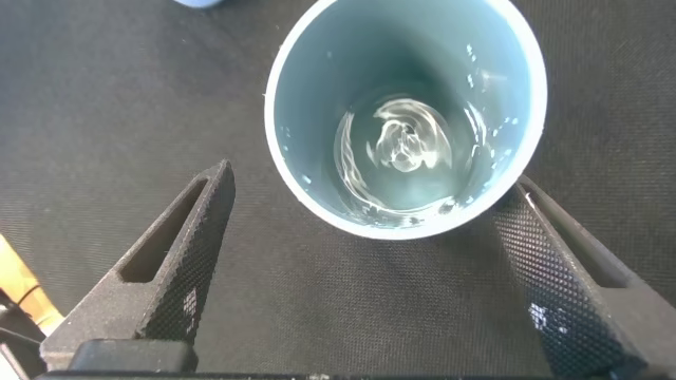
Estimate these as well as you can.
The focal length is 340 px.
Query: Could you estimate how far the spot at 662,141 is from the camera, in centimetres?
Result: 15.8
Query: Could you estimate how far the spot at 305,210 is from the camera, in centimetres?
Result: 19.7
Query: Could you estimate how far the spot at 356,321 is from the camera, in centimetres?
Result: 18.7
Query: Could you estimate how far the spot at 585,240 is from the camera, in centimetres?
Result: 9.5
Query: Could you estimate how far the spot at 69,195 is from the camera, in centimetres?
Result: 23.9
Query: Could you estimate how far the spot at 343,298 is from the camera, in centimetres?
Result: 19.0
